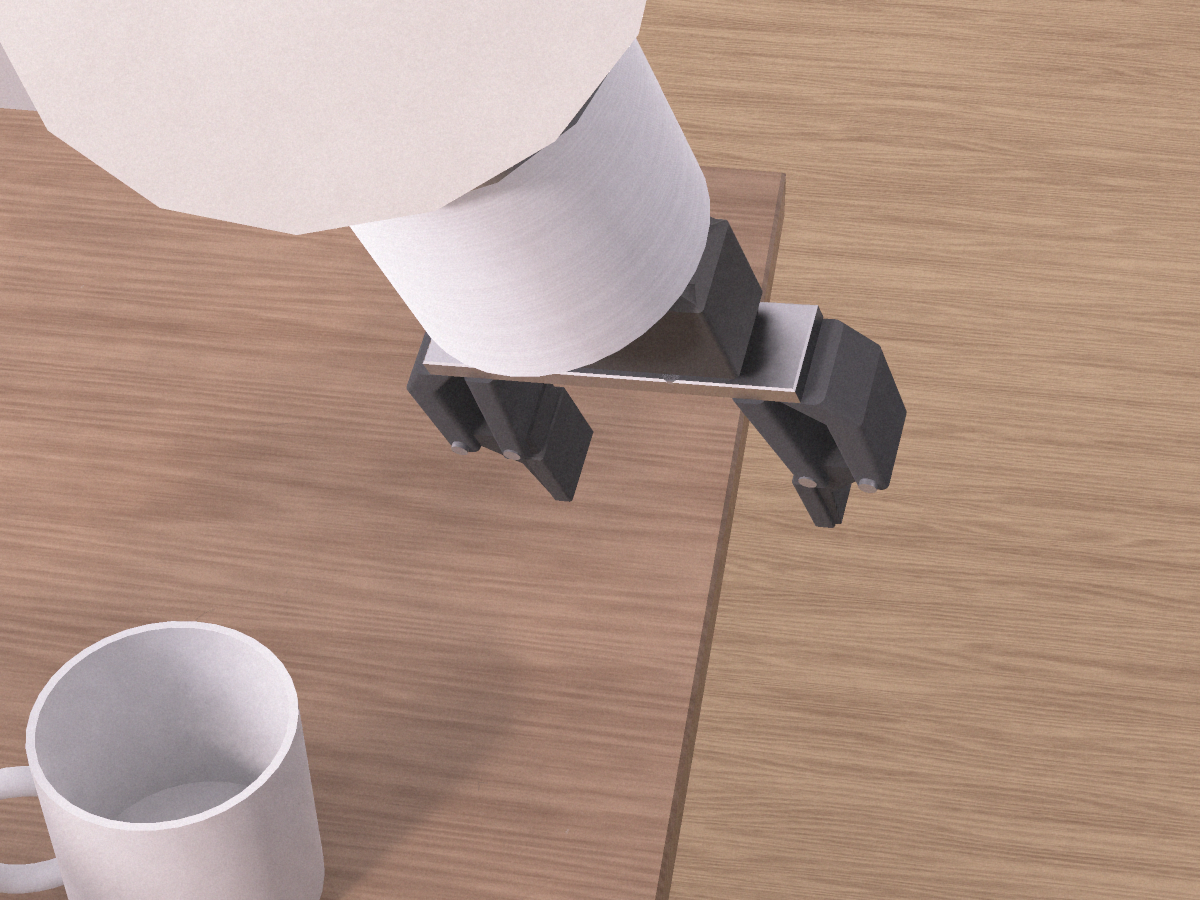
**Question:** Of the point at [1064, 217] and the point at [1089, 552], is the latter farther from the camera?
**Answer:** no

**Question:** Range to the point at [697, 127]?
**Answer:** The point at [697, 127] has a depth from the camera of 2.63 m.

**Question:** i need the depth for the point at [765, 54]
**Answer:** The point at [765, 54] appears at a camera distance of 2.73 m.

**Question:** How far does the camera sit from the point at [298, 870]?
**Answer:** The distance from the camera to the point at [298, 870] is 0.80 m.

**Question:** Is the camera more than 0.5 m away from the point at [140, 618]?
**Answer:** yes

